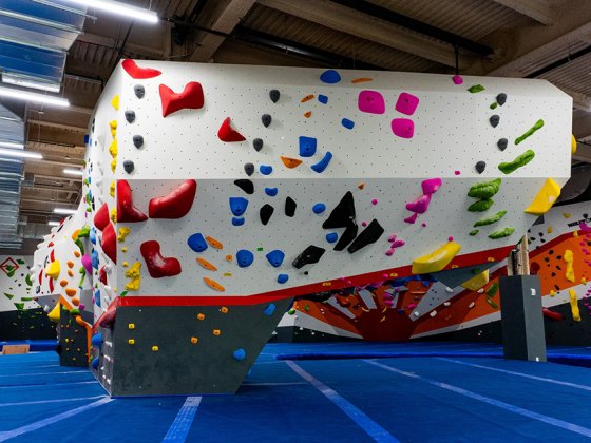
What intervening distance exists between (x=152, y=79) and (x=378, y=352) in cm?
719

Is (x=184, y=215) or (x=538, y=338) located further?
(x=538, y=338)

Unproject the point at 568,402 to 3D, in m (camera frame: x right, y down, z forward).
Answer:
(2.24, 1.48, 4.32)

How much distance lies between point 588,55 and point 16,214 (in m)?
12.9

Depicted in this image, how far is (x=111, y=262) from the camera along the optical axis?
15.7 feet

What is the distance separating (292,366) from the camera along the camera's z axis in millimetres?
7564

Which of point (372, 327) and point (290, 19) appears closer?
point (290, 19)

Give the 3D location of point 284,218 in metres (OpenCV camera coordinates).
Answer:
(-0.10, -0.02, 4.84)

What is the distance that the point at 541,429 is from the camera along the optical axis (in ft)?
11.0

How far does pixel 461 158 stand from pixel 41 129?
8.71 meters

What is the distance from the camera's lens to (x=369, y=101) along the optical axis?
497cm

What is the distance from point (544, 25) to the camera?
6.70m

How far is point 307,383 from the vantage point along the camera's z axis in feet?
18.3

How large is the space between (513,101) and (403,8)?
6.87 feet

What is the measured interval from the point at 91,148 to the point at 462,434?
15.7ft

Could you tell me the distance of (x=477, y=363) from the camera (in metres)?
7.56

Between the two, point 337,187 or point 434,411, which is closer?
point 434,411

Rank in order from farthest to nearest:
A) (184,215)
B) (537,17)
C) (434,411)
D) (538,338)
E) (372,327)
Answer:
(372,327)
(538,338)
(537,17)
(184,215)
(434,411)

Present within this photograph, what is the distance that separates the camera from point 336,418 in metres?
3.72

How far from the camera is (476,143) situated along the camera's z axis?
16.9ft

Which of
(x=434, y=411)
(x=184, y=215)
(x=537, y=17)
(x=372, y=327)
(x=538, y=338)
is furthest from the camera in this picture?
(x=372, y=327)

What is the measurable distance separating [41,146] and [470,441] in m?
9.93

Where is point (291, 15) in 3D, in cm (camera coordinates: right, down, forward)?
(-5, -266, 672)
